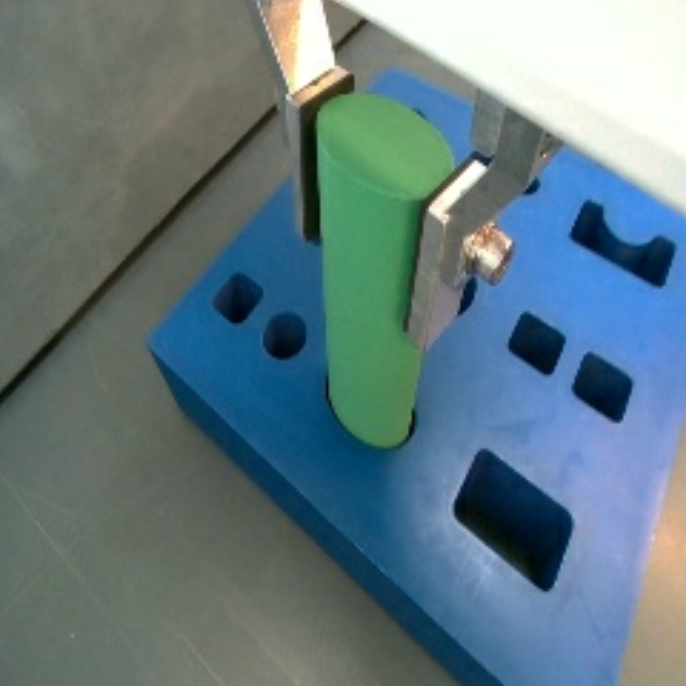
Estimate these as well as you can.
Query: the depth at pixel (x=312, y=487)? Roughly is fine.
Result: 19 cm
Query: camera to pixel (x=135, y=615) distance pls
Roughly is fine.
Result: 22 cm
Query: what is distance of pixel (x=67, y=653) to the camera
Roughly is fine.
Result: 21 cm
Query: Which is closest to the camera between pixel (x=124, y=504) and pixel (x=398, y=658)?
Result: pixel (x=398, y=658)
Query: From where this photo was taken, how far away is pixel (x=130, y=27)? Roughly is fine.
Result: 32 cm
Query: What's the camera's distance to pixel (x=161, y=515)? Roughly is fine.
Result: 24 cm
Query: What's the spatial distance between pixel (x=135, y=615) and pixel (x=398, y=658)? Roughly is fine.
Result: 13 cm
